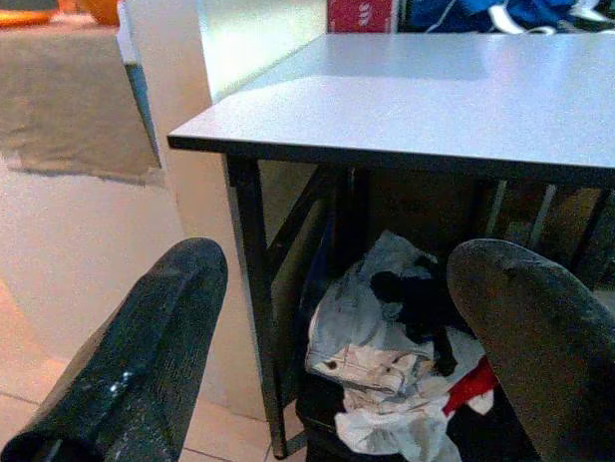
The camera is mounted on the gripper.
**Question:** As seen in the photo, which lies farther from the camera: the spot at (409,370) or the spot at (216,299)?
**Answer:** the spot at (409,370)

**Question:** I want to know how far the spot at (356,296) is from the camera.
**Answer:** 77.7 cm

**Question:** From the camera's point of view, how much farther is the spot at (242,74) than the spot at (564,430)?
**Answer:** 48.7 cm

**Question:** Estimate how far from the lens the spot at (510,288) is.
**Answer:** 7.9 cm

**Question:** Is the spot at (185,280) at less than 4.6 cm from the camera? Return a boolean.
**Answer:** false

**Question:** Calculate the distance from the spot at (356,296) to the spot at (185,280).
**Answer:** 72.1 cm

